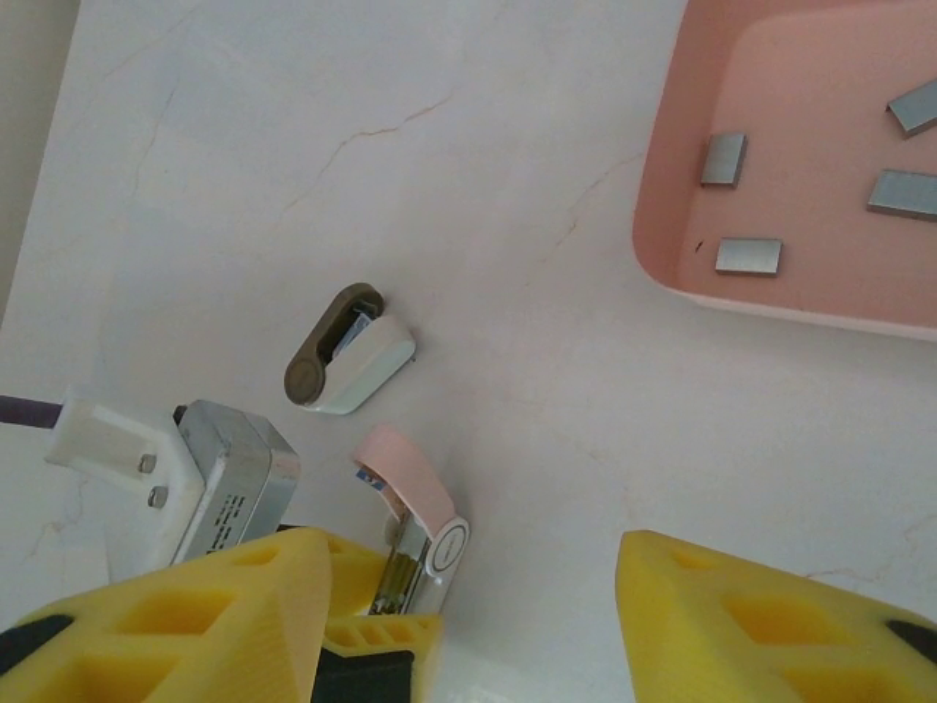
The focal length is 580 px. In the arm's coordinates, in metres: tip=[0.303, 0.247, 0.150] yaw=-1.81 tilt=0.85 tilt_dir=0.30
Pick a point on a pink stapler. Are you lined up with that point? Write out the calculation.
Pink stapler: at (431, 535)
Where the gripper would land if lowered vertically: (660, 519)
Gap right in the image ≈ -0.078 m
Gap up in the image ≈ -0.008 m
Image right, in the arm's axes = (cos(yaw), sin(yaw)) = (cos(-1.81), sin(-1.81)) = (-0.237, -0.972)
Image up, in the arm's axes = (-sin(yaw), cos(yaw)) = (0.972, -0.237)
Move = gap right × image right + gap up × image up = -0.078 × (-0.237, -0.972) + (-0.008) × (0.972, -0.237) = (0.011, 0.078) m
Goal = tip + move = (0.303, 0.247) + (0.011, 0.078) = (0.314, 0.325) m
Length of the move = √(0.011² + 0.078²) = 0.079 m
Lined up (within 0.02 m)? 0.079 ≥ 0.02, so no
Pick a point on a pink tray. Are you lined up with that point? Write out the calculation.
Pink tray: at (798, 73)
Where the gripper would land if lowered vertically: (660, 519)
Gap right in the image ≈ 0.062 m
Gap up in the image ≈ 0.160 m
Image right, in the arm's axes = (cos(yaw), sin(yaw)) = (cos(-1.81), sin(-1.81)) = (-0.237, -0.972)
Image up, in the arm's axes = (-sin(yaw), cos(yaw)) = (0.972, -0.237)
Move = gap right × image right + gap up × image up = 0.062 × (-0.237, -0.972) + 0.160 × (0.972, -0.237) = (0.141, -0.098) m
Goal = tip + move = (0.303, 0.247) + (0.141, -0.098) = (0.444, 0.149) m
Length of the move = √(0.141² + (-0.098)²) = 0.172 m
Lined up (within 0.02 m)? 0.172 ≥ 0.02, so no
